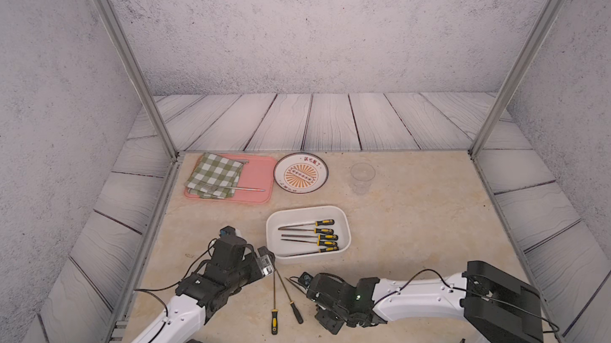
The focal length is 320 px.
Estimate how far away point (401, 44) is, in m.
0.953
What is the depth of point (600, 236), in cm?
74.5
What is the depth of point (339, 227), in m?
1.010
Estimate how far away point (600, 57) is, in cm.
73.6
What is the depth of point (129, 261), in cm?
98.3
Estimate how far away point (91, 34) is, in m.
0.820
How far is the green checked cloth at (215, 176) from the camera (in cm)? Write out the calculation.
True size ≈ 17.3 cm
Edges: (193, 170), (237, 183)
Size in the image = √((237 − 193)² + (183 − 170)²) = 46 px
Depth = focal length × true size / size in the image = 320 × 17.3 / 46 = 120.3 cm
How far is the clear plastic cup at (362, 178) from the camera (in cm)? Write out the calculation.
True size ≈ 11.0 cm
Edges: (362, 162), (362, 194)
Size in the image = 194 − 162 = 32 px
Depth = focal length × true size / size in the image = 320 × 11.0 / 32 = 110.0 cm
